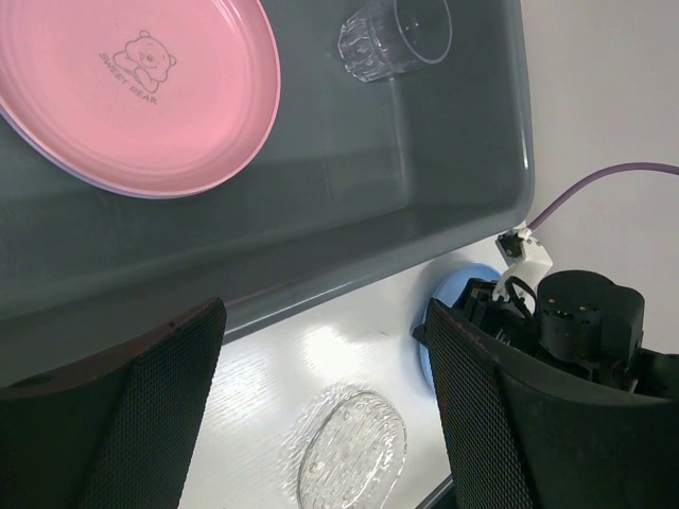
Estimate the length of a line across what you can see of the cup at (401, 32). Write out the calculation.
Physical size ~ 11.4 cm
Edge pixels: (339, 48), (450, 20)
Apparent size = sqrt((450 - 339)**2 + (48 - 20)**2) = 114 px
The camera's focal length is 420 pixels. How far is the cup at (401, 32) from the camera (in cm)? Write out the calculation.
Distance from the camera = focal length * physical size / apparent size = 420 * 11.4 / 114 = 42.0 cm
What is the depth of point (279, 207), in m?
0.39
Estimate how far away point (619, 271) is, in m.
0.65
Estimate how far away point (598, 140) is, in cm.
61.9
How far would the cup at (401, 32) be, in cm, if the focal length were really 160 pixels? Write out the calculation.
Distance from the camera = focal length * physical size / apparent size = 160 * 11.4 / 114 = 16.0 cm
